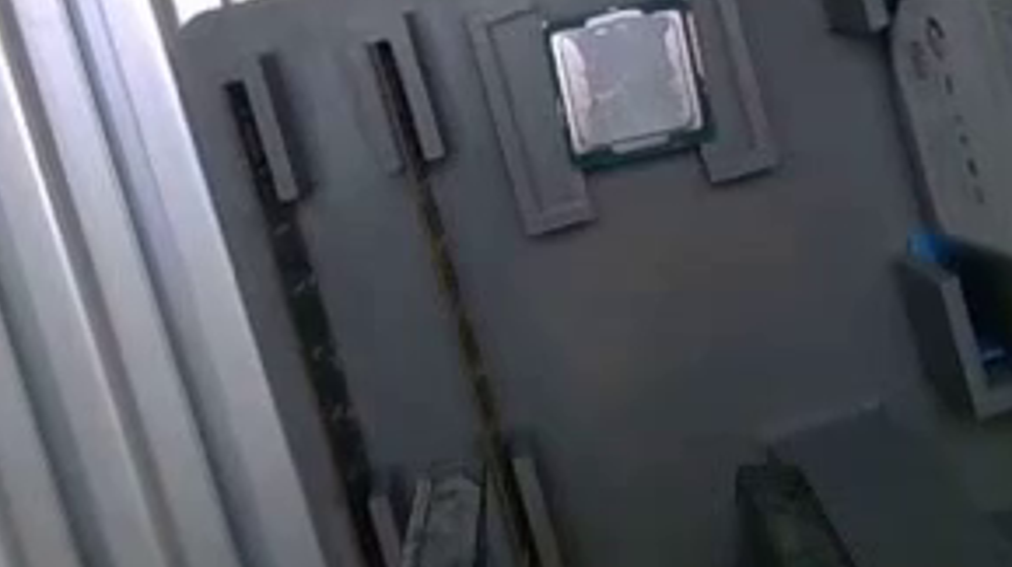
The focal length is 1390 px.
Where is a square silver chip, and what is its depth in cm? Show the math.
Pixel: (628, 64)
Edge pixels: (562, 96), (700, 68)
Apparent span = √((700 − 562)² + (96 − 68)²) = 141 px
Physical span ≈ 3.4 cm
Distance from the camera = focal length × physical span ÷ apparent span = 1390 × 3.4 ÷ 141 = 33.5 cm
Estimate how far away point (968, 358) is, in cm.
31.6
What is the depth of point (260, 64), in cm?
33.0
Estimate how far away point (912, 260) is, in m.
0.341
